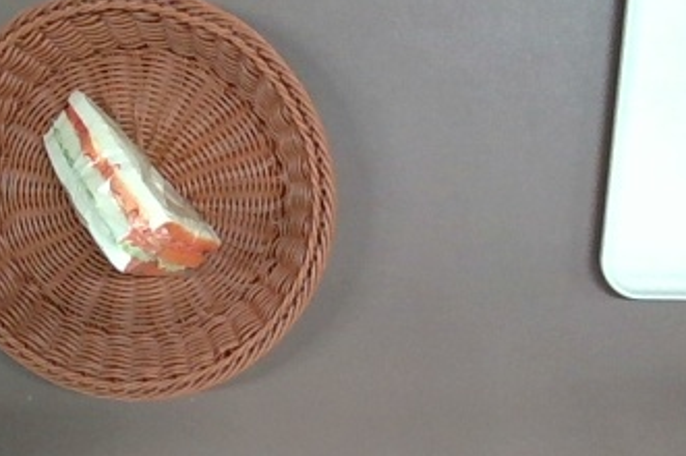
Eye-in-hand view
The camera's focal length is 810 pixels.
(1) Would a photo of the sandwich taken from the same distance as one of the round reddish-brown wicker basket @ (x=258, y=229) show it larger?
Solution: no
(2) At the same distance, could all of the round reddish-brown wicker basket @ (x=258, y=229) be captured in a frame sized to just contain the sandwich?
Solution: no
